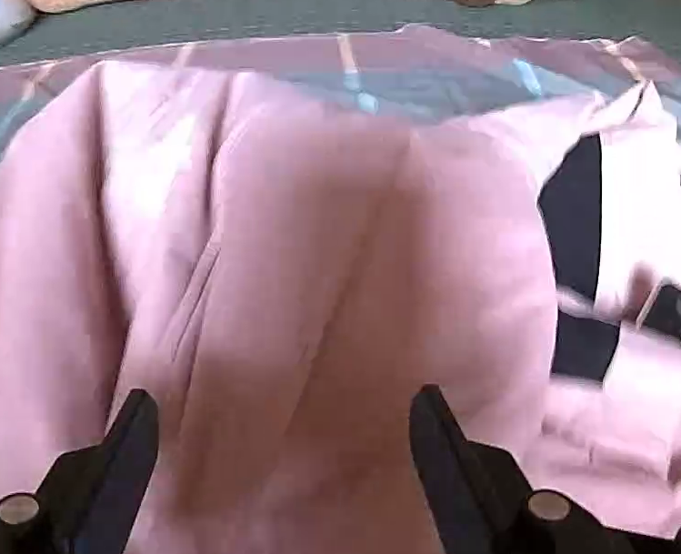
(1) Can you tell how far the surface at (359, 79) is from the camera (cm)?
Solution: Roughly 62.1 cm from the viewpoint.
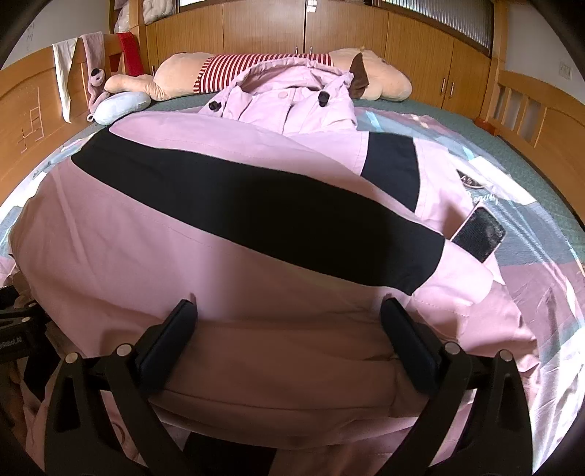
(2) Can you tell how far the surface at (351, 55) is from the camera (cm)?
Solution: Roughly 64.9 cm from the viewpoint.
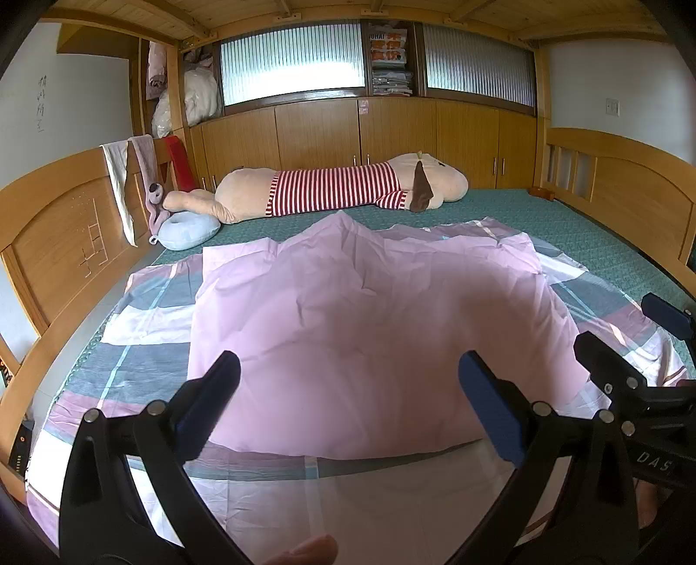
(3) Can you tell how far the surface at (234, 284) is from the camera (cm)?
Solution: Roughly 34.2 cm from the viewpoint.
